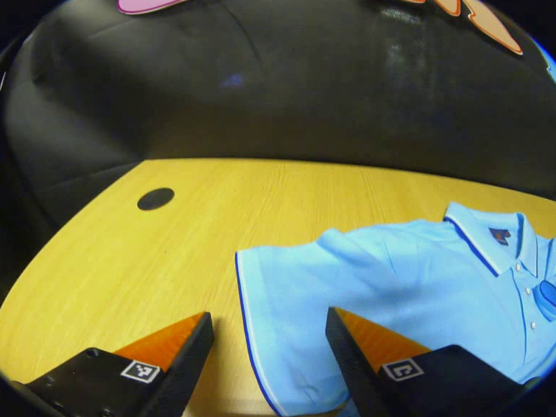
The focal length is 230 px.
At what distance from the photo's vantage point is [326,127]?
0.927 feet

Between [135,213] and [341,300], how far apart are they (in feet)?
0.778

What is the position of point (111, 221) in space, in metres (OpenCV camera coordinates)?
(-0.197, 0.016, 0.220)

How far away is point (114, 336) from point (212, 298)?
0.086 metres

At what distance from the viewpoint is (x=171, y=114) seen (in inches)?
11.64

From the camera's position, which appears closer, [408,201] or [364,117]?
[408,201]

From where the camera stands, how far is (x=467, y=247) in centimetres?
15.7

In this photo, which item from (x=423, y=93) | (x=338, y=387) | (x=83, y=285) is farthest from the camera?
(x=423, y=93)

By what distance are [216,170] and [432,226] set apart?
0.904 ft

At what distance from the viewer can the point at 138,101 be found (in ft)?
0.918

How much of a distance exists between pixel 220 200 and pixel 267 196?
0.051 metres

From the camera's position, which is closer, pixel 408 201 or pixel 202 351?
pixel 202 351

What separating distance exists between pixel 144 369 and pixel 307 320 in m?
0.101

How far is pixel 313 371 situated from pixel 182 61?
15.41 inches

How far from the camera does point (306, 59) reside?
0.221 m

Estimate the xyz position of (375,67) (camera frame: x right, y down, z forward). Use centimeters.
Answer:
(11.8, -19.6, 21.1)

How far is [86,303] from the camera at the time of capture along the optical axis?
4.95 inches

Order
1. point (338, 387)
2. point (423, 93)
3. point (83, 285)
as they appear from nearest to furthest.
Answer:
1. point (338, 387)
2. point (83, 285)
3. point (423, 93)

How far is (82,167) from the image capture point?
333 millimetres

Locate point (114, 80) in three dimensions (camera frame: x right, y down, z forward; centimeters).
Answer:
(-26.5, -24.6, 24.8)

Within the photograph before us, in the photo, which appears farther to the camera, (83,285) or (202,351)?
(83,285)

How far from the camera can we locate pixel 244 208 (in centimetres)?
22.9

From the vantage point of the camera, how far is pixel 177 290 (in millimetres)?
147
